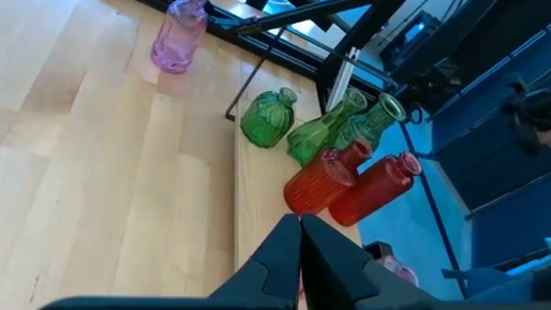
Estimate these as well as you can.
Between the red vase seen at column 386, row 180 and the image centre, which has the smaller pixel x-coordinate, the object or the centre?
Answer: the centre
To drag a cursor across this photo from the pink vase seen at column 183, row 27 to the red vase seen at column 386, row 180, which way would you move the mouse, left or right?
Answer: right
Suppose the image were accidentally flipped top-to-bottom. On which side of centre would the pink vase seen at column 183, row 27 then be, left or right?
Answer: left
